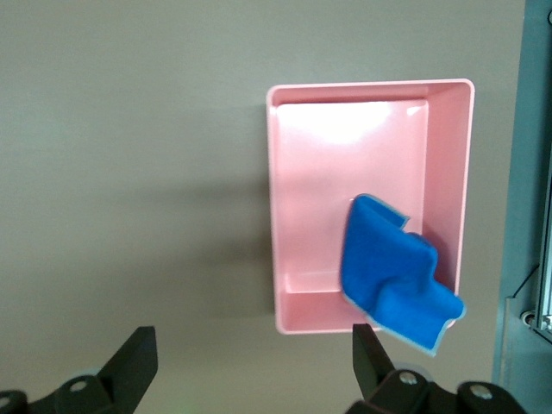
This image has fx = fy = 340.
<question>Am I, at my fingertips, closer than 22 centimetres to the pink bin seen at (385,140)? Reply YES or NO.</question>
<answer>NO</answer>
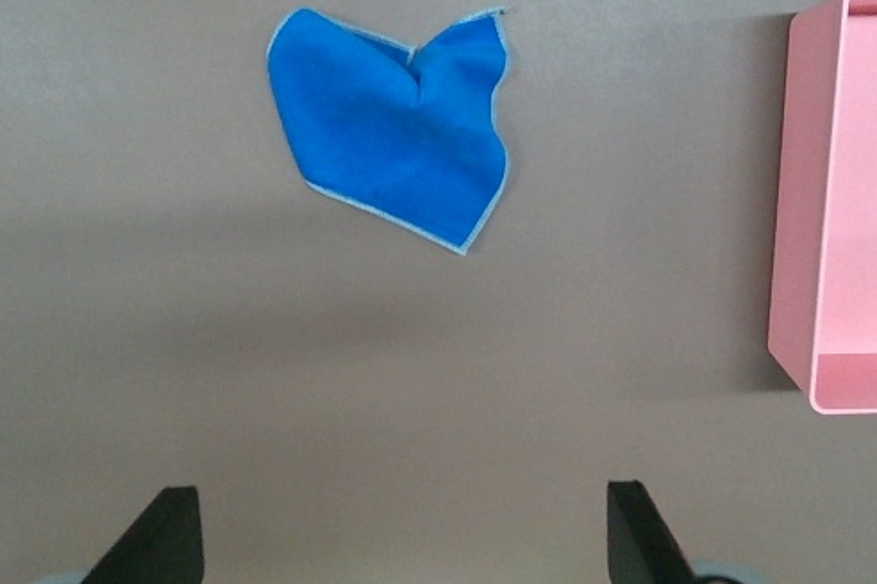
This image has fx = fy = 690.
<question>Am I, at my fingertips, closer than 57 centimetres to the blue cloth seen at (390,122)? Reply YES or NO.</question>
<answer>YES</answer>
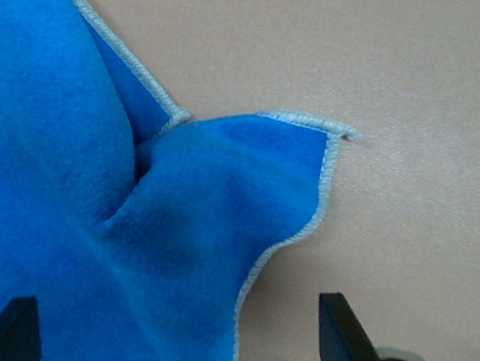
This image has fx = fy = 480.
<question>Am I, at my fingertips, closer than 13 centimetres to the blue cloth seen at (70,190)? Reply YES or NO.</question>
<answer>YES</answer>
